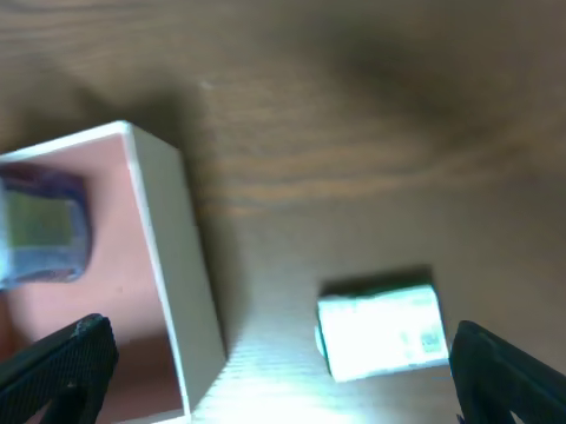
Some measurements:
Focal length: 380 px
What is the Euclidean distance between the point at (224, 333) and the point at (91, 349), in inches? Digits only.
10
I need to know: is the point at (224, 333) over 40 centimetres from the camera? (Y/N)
N.
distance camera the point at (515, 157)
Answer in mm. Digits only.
304
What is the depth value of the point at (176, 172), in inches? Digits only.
12
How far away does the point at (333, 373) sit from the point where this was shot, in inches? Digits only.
11
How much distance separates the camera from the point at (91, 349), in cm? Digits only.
9
